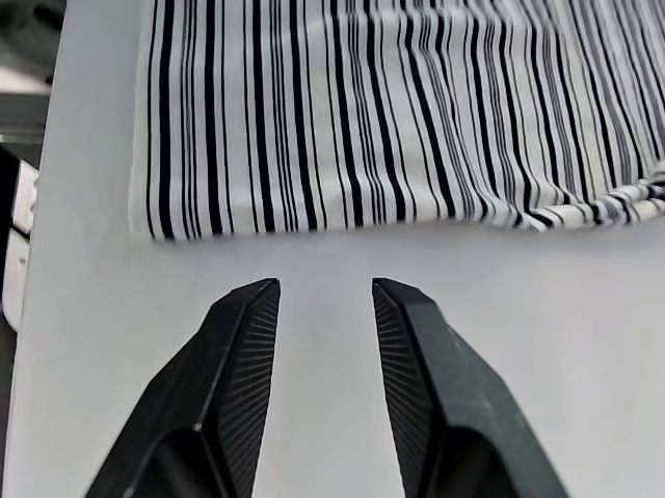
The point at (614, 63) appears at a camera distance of nineteen centimetres.
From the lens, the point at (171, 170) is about fifteen centimetres away.
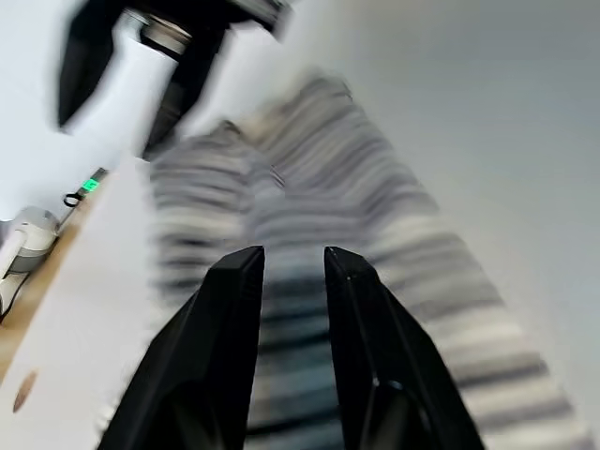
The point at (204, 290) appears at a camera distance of seven centimetres.
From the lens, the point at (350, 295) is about seven centimetres away.
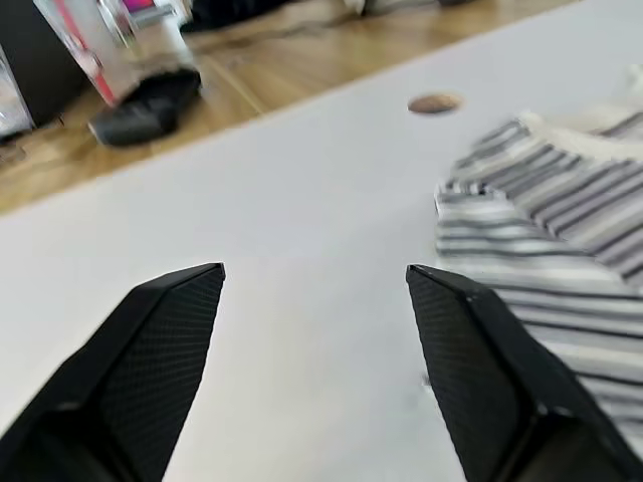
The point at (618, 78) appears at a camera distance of twenty-six centimetres.
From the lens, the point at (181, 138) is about thirty-six centimetres away.
